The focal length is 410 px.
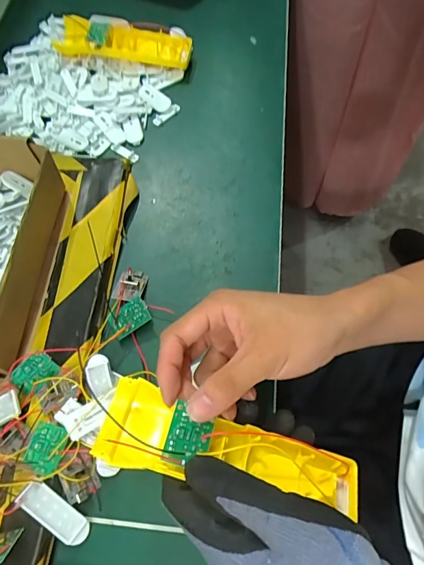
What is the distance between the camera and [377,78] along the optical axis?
2.623 feet

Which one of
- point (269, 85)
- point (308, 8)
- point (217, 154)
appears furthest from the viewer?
point (308, 8)

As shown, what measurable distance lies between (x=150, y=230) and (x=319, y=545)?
0.301m

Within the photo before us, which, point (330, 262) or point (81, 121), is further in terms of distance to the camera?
point (330, 262)

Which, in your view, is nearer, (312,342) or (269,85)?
(312,342)

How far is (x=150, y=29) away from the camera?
1.576 feet

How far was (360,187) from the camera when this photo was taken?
3.631 ft

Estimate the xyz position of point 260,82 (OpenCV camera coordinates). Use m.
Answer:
(0.059, -0.243, 0.495)

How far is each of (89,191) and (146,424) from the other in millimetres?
258

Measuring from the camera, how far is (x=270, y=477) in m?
0.252

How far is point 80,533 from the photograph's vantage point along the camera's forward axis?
0.997ft

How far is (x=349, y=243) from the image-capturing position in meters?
1.224

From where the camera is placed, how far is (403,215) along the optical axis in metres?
1.289

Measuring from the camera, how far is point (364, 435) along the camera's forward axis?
408 mm

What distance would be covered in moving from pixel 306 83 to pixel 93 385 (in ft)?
2.427

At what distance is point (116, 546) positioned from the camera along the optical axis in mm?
305

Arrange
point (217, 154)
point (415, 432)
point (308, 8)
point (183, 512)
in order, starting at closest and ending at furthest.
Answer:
point (183, 512)
point (415, 432)
point (217, 154)
point (308, 8)

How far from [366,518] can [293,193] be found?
88.4cm

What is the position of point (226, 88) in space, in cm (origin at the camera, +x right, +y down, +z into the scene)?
(1.7, -23.0, 48.4)

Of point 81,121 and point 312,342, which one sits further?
point 81,121

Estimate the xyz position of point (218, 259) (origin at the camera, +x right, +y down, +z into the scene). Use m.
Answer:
(0.006, -0.022, 0.394)

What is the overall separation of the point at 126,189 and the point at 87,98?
0.135 metres

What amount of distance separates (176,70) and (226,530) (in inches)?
18.67
